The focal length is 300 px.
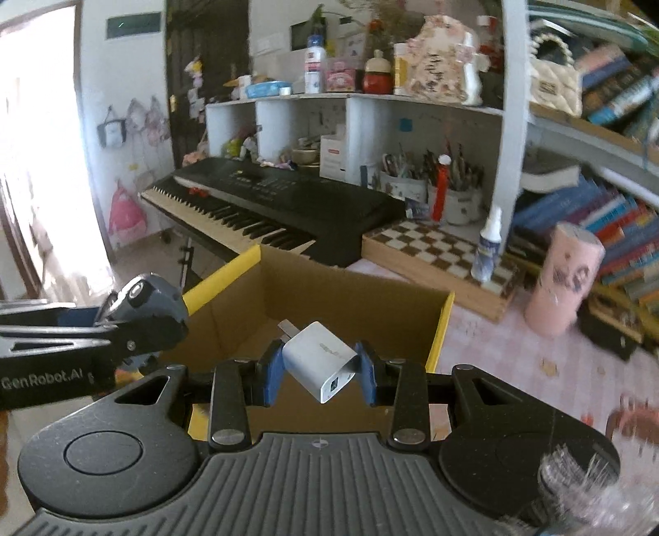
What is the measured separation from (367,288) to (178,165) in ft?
7.51

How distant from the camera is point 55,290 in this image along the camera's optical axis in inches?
69.71

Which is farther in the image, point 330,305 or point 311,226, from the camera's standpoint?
point 311,226

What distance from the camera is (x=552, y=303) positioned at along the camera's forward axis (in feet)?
1.15

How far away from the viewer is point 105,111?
1.60 metres

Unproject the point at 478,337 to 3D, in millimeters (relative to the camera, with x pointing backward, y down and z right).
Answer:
(-386, 90, 226)

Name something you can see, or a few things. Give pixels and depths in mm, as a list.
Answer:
- toy truck (142, 295): 149 mm
- spray bottle (487, 245): 394 mm
- box (224, 273): 324 mm
- pink cylinder (566, 280): 325 mm
- checkered board (433, 247): 517 mm
- white USB charger plug (319, 361): 125 mm

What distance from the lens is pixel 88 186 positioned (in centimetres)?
178.4

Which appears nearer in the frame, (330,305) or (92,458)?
(92,458)

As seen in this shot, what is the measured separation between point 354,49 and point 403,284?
82.5 centimetres

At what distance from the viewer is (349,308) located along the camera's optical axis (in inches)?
13.67

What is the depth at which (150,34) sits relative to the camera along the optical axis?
4.996 ft

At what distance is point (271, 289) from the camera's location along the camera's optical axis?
395 mm

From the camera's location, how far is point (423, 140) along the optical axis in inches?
31.44

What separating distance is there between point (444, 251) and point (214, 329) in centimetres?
39.3

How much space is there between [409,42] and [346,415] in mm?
624

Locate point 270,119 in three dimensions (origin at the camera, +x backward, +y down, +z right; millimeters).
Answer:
(-958, -529, -163)

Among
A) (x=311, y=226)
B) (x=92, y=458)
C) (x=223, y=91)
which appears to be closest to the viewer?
(x=92, y=458)
